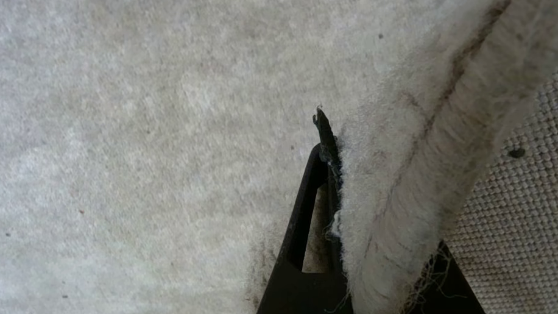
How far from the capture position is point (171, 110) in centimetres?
27.7

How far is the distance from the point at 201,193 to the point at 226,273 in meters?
0.083

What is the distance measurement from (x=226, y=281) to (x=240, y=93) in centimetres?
17.8

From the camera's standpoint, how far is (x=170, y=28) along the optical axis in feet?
0.813

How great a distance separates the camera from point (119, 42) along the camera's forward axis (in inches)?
10.33

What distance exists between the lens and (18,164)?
1.133ft

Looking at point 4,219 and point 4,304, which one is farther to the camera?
point 4,304

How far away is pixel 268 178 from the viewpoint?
0.925 feet

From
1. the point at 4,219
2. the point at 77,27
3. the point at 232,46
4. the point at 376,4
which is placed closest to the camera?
the point at 376,4

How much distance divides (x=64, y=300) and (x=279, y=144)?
0.325 metres

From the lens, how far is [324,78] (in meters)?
0.236

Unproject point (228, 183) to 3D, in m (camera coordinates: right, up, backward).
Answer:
(-0.035, -0.020, -0.295)

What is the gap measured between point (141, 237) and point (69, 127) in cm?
10.6

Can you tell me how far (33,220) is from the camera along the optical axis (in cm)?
37.8

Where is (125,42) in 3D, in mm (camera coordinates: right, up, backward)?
(-94, 71, -261)

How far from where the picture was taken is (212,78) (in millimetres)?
256

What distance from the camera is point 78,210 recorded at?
13.98 inches

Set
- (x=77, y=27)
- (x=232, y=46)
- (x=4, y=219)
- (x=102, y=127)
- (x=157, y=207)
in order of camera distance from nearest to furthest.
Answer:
(x=232, y=46)
(x=77, y=27)
(x=102, y=127)
(x=157, y=207)
(x=4, y=219)

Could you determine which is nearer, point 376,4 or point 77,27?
point 376,4

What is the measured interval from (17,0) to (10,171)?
15.1cm

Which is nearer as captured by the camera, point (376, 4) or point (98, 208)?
point (376, 4)

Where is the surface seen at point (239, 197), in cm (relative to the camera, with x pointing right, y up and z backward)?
(-2.8, -3.0, -29.8)

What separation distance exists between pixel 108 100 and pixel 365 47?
179mm
